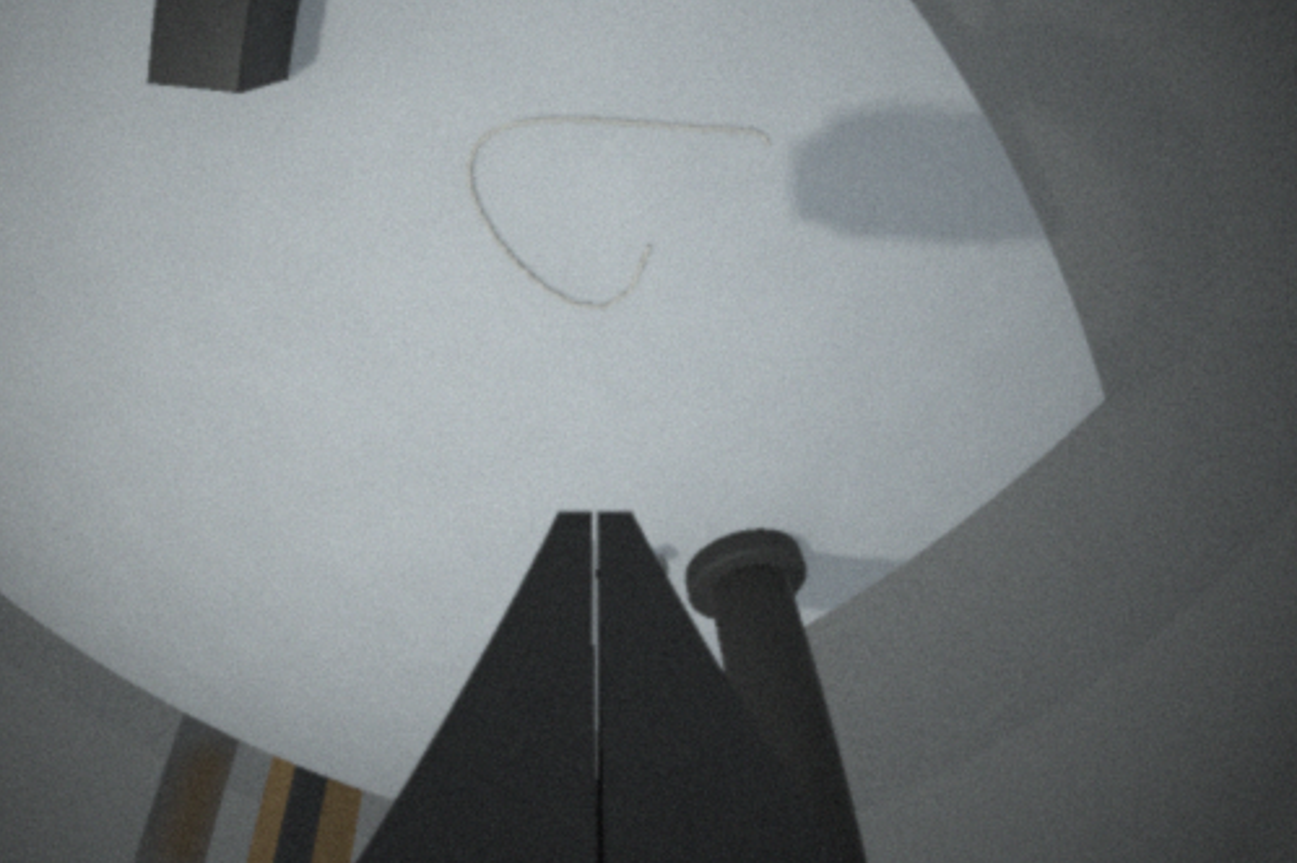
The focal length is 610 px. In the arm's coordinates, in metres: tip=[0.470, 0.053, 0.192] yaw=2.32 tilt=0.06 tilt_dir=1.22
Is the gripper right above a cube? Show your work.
Cube: pixel (222, 29)
Spot straight below the gripper: (577, 217)
Offset right in the image ≈ -0.139 m
Offset up in the image ≈ 0.105 m
Image right, in the arm's axes = (cos(yaw), sin(yaw)) = (cos(2.32), sin(2.32)) = (-0.681, 0.732)
Image up, in the arm's axes = (-sin(yaw), cos(yaw)) = (-0.732, -0.681)
Move = offset right × image right + offset up × image up = -0.139 × (-0.681, 0.732) + 0.105 × (-0.732, -0.681) = (0.018, -0.173) m
Target = tip + move = (0.470, 0.053) + (0.018, -0.173) = (0.488, -0.120) m
Distance to move = √(0.018² + (-0.173)²) = 0.174 m
Lined up (within 0.02 m)? 0.174 ≥ 0.02, so no
